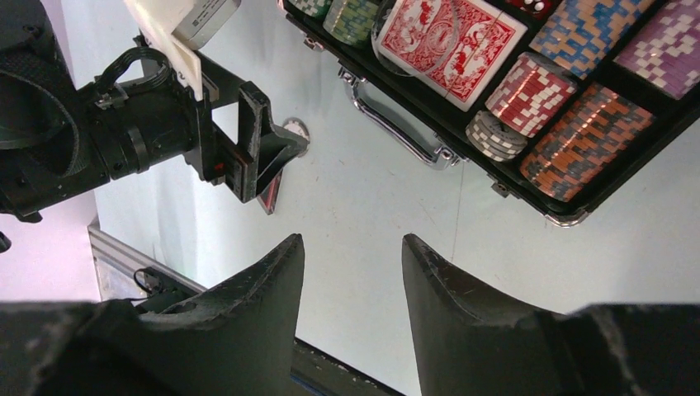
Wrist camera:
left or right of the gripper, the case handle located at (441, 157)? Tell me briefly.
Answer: Right, as far as I can tell.
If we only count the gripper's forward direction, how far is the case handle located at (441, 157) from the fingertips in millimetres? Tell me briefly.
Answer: About 119 millimetres.
